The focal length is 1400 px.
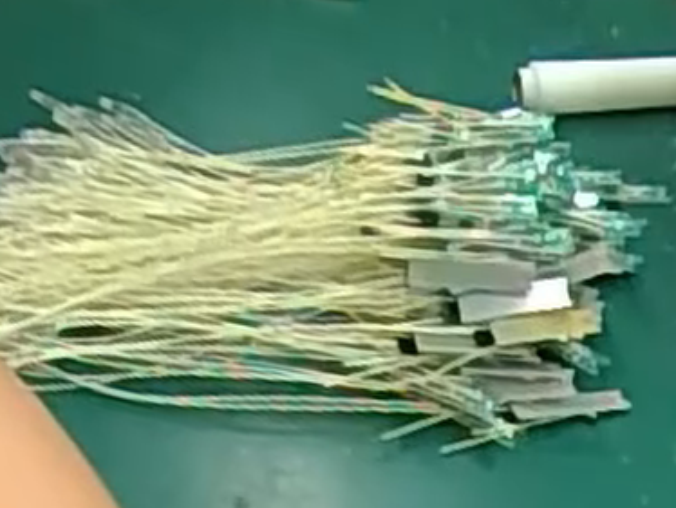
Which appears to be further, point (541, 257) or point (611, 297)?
point (611, 297)

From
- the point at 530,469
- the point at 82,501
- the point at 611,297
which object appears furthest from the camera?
the point at 611,297

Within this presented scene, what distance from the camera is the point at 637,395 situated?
407 mm

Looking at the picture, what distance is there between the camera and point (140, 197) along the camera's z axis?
0.449 meters

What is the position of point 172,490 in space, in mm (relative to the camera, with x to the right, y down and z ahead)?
(-44, 63, 377)

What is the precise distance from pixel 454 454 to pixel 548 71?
17.6 centimetres

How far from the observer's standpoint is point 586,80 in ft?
1.690

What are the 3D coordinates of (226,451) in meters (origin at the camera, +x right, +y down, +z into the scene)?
(-0.030, 0.054, 0.388)

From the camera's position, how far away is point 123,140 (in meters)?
0.482

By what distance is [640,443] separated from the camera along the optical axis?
395 millimetres

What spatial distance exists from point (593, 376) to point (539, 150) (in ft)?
0.224

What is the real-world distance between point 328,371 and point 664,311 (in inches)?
4.39

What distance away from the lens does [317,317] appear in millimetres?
401

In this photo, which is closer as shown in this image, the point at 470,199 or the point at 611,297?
the point at 470,199

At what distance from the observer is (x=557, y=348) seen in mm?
409

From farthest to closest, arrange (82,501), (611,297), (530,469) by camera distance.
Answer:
(611,297), (530,469), (82,501)

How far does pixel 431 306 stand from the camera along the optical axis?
1.294ft

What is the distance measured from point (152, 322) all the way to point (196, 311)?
1.3 centimetres

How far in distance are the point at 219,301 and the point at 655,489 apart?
0.437 feet

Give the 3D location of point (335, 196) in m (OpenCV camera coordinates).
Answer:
(-0.001, -0.017, 0.414)

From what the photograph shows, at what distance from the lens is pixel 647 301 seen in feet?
1.442

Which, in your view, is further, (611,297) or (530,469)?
(611,297)

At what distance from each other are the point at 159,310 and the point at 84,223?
0.045 meters
